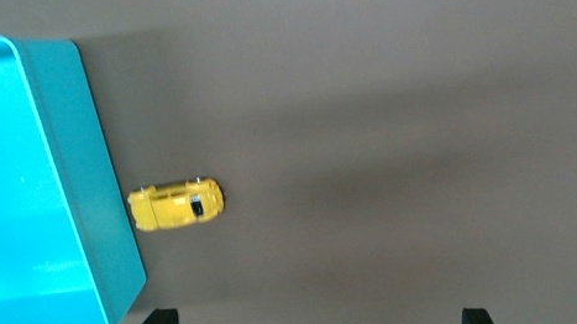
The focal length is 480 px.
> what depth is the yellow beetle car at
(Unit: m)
0.532 meters, roughly.
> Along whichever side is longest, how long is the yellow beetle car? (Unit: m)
Roughly 0.106 meters.
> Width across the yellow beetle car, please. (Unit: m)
About 0.050 meters across.
